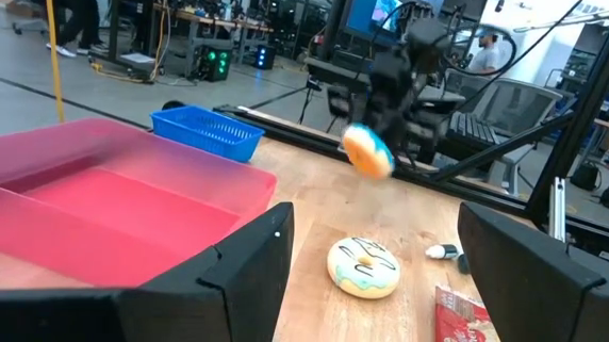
### Approach-axis distance from fingertips to the doughnut at pixel (369, 156), please. In centimetres, please.
33.9 centimetres in the pointing direction.

### how far do I still have to push forward to be even with the donut at pixel (363, 266)
In centimetres, please.
Estimated 20.9 centimetres.

### Is the donut at pixel (363, 266) higher or lower than the gripper's aim point in the wrist camera, and by what distance in centimetres?
18.3 centimetres down.

